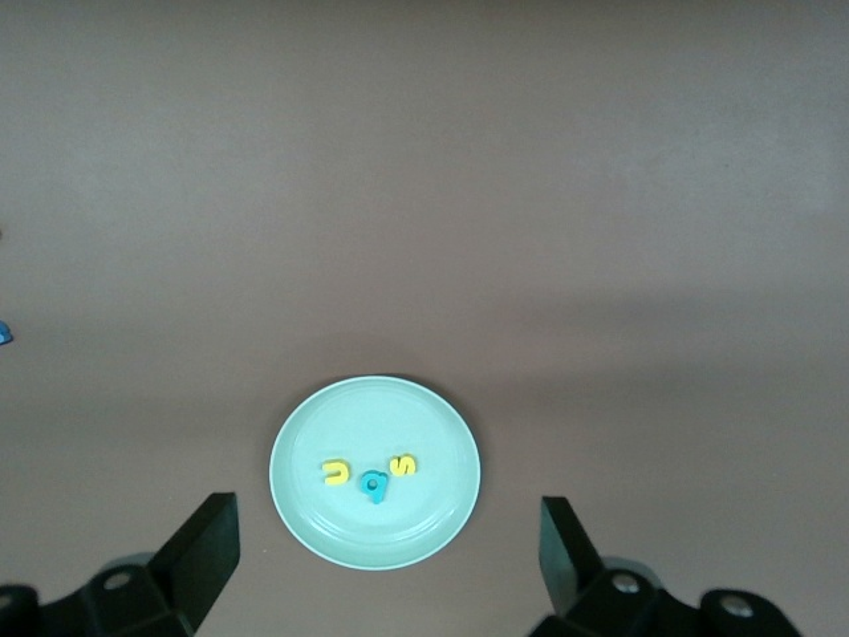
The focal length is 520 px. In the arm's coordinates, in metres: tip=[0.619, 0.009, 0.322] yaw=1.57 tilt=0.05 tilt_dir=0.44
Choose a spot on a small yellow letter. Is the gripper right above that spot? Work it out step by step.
Small yellow letter: at (402, 465)
Where the gripper would land: (406, 330)
Offset right in the image ≈ -0.005 m
Offset up in the image ≈ -0.130 m
Image right, in the arm's axes = (cos(yaw), sin(yaw)) = (cos(1.57), sin(1.57)) = (0.001, 1.000)
Image up, in the arm's axes = (-sin(yaw), cos(yaw)) = (-1.000, 0.001)
Move = offset right · image right + offset up · image up = -0.005 · (0.001, 1.000) + (-0.130) · (-1.000, 0.001) = (0.130, -0.005) m
New position = tip + move = (0.619, 0.009) + (0.130, -0.005) = (0.749, 0.004) m
Distance to move = √(0.130² + (-0.005)²) = 0.130 m
Lined up (within 0.02 m)? 0.130 ≥ 0.02, so no
